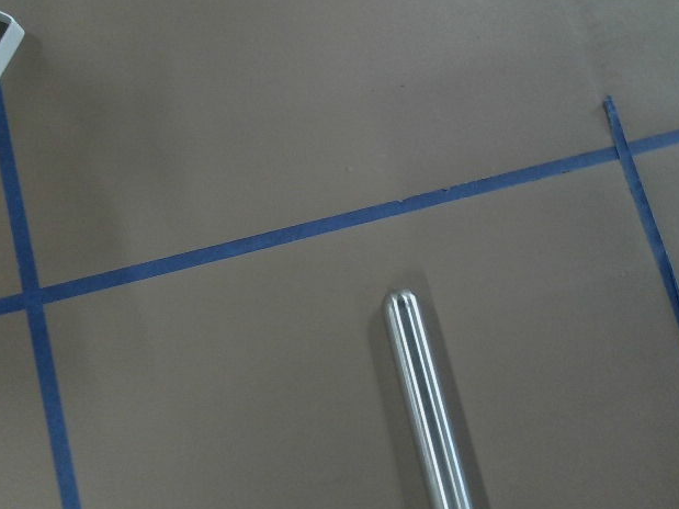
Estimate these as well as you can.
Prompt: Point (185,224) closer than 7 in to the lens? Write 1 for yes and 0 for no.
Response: 0

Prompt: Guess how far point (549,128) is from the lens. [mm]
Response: About 356 mm.

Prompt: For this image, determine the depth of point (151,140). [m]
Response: About 0.327 m.

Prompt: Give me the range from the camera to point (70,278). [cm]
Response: About 31.0 cm.

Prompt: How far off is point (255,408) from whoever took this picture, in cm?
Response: About 31.0 cm.

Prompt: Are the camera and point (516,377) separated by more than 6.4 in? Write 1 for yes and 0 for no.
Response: 1

